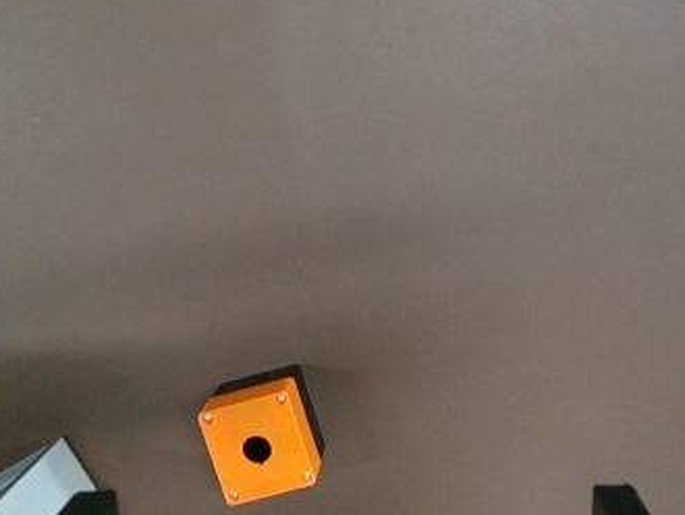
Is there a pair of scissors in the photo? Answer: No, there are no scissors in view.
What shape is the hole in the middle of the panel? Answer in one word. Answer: Round
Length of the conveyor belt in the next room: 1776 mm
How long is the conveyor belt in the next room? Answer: The conveyor belt in the next room is 1776 mm long.
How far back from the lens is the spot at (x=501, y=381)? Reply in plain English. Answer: The spot at (x=501, y=381) has a depth from the camera of 65.6 centimeters.
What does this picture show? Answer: An orange and black box with a hole in its face sits on a plain brownish surface, with part of a pale object and two black gripper tips at the edges.
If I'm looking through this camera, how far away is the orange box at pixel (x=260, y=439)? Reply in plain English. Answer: The range from the camera to the orange box at pixel (x=260, y=439) is 63.1 centimeters.
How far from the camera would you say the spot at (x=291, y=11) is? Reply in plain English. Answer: The spot at (x=291, y=11) lies at roughly 61.1 centimeters from the camera.
